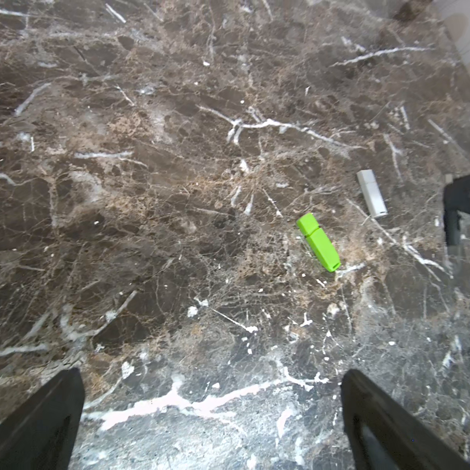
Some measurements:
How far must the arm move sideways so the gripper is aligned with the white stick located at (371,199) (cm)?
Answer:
right: 19.3
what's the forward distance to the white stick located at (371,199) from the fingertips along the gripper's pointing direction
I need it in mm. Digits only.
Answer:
235
